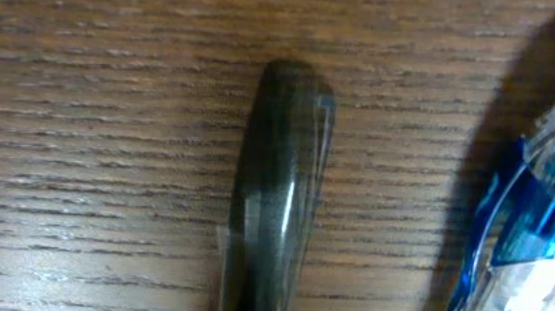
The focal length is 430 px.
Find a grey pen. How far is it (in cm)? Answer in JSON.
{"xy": [289, 129], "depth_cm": 6.4}
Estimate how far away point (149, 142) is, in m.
0.071
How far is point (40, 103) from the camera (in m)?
0.068
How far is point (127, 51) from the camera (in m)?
0.063
